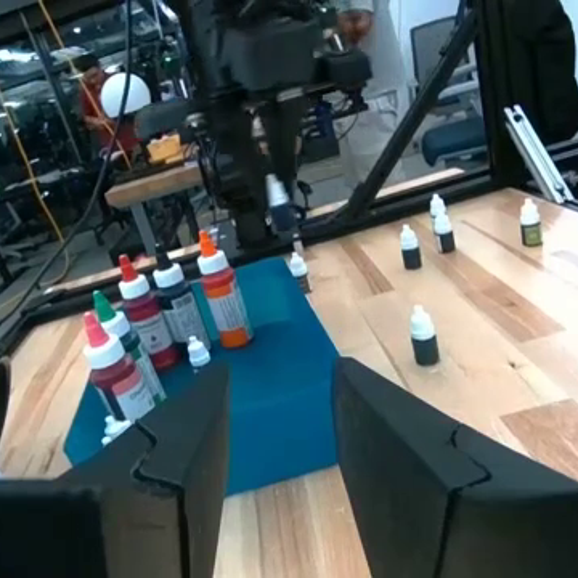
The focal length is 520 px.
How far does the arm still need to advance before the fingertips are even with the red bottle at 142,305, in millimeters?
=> About 353 mm, forward only.
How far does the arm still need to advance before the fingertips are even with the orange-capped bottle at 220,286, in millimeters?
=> About 365 mm, forward only.
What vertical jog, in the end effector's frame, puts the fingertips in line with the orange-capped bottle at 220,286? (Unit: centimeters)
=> The gripper should go 10.5 cm down.
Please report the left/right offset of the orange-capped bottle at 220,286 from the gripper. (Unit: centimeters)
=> Should be 2.7 cm to the left.
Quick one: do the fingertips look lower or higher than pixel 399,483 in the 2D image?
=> The fingertips are higher in the 2D image.
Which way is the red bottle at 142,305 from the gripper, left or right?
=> Going by the photo, left.
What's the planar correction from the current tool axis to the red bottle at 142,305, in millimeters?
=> You'd move 100 mm to the left and 120 mm down.
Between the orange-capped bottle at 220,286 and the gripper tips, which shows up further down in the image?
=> In the image, the gripper tips appear further down.
